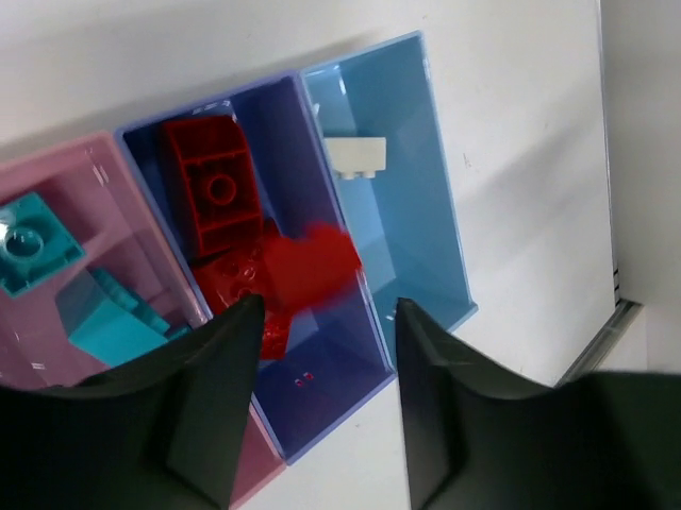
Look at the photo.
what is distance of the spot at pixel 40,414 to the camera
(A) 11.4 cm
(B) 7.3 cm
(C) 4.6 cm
(C)
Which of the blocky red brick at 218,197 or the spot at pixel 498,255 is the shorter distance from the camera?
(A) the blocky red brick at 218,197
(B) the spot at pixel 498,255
(A)
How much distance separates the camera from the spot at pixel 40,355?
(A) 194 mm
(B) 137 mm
(A)
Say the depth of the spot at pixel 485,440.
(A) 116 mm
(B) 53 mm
(B)
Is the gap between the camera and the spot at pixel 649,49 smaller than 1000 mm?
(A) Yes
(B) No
(A)
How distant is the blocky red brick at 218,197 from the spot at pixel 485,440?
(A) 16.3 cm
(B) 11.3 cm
(A)
